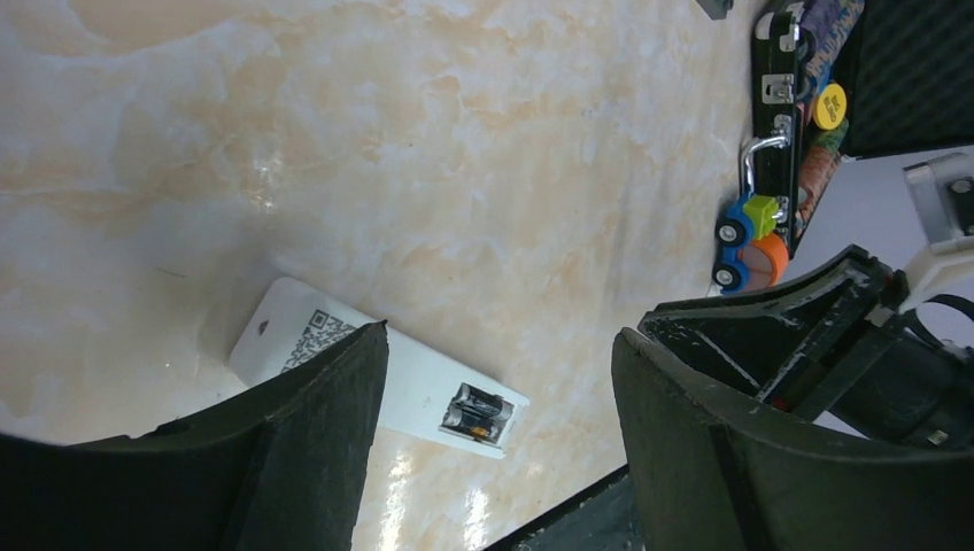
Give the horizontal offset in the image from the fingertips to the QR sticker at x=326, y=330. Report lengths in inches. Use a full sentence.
Centering the tool tip on the QR sticker at x=326, y=330 calls for a sideways translation of 2.1 in left.
